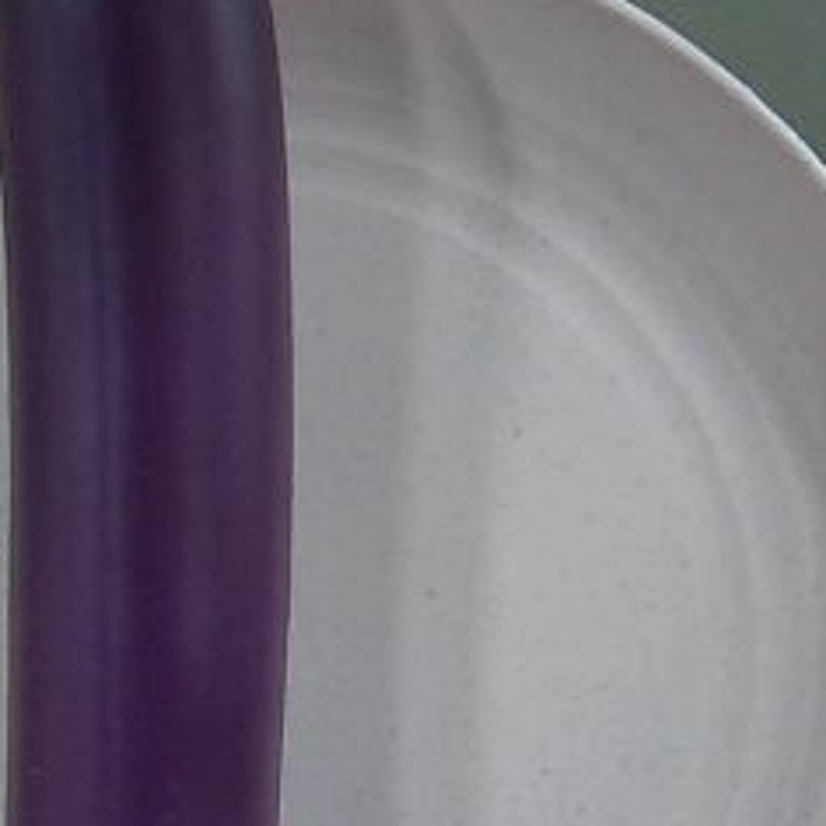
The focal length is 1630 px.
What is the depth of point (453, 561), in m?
0.267
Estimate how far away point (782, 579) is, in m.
0.267
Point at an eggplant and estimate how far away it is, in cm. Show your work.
Location: (138, 82)
Edges: (13, 429), (293, 428)
Size in the image = sqrt((293 - 13)^2 + (429 - 428)^2) = 280 px
Actual size ≈ 4.0 cm
Depth = focal length * actual size / size in the image = 1630 * 4.0 / 280 = 23.3 cm
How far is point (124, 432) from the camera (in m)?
0.225
